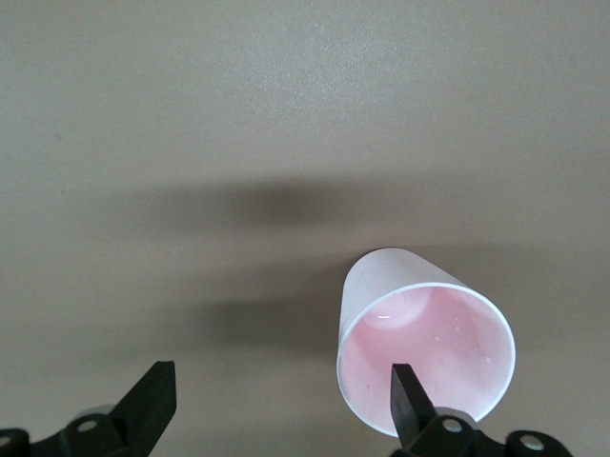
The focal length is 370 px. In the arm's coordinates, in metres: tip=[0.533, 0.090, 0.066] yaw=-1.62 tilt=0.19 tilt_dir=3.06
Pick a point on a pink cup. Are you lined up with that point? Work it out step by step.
Pink cup: at (407, 313)
Going straight down, the gripper lands at: (292, 300)
Gap right in the image ≈ 0.072 m
Gap up in the image ≈ -0.009 m
Image right, in the arm's axes = (cos(yaw), sin(yaw)) = (cos(-1.62), sin(-1.62)) = (-0.049, -0.999)
Image up, in the arm's axes = (-sin(yaw), cos(yaw)) = (0.999, -0.049)
Move = gap right × image right + gap up × image up = 0.072 × (-0.049, -0.999) + (-0.009) × (0.999, -0.049) = (-0.013, -0.071) m
Goal = tip + move = (0.533, 0.090) + (-0.013, -0.071) = (0.520, 0.019) m
Distance to move = √((-0.013)² + (-0.071)²) = 0.072 m
Lined up (within 0.02 m)? 0.072 ≥ 0.02, so no
